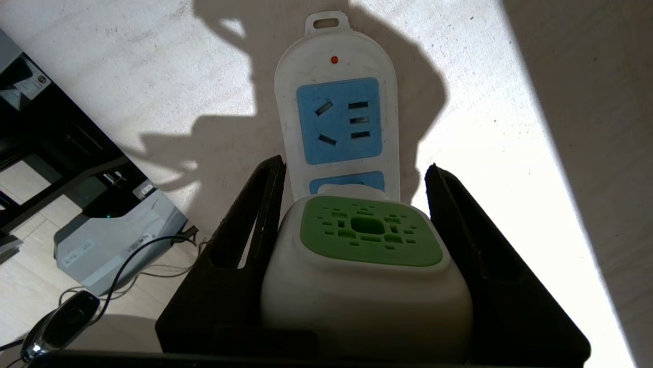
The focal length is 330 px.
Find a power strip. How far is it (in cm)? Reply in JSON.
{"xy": [334, 77], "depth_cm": 15.3}
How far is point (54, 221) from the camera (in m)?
1.03
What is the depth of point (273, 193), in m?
0.11
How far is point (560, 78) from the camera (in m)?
0.18
